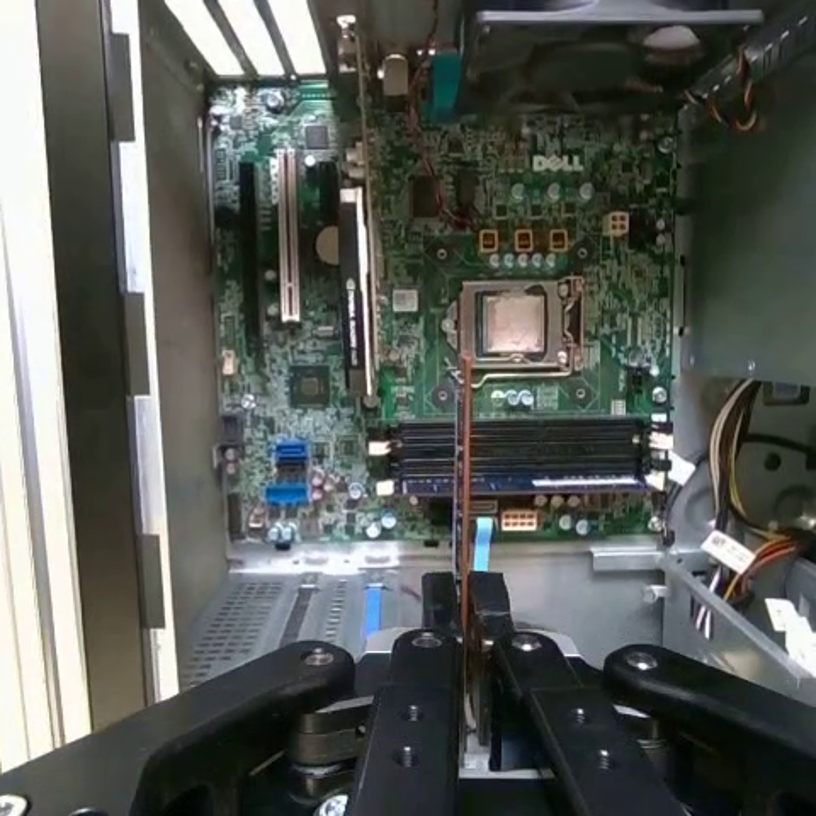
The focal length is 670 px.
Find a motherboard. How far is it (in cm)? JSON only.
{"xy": [357, 182], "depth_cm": 30.5}
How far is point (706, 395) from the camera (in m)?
0.379
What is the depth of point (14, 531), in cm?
38.0
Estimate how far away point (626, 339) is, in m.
0.365
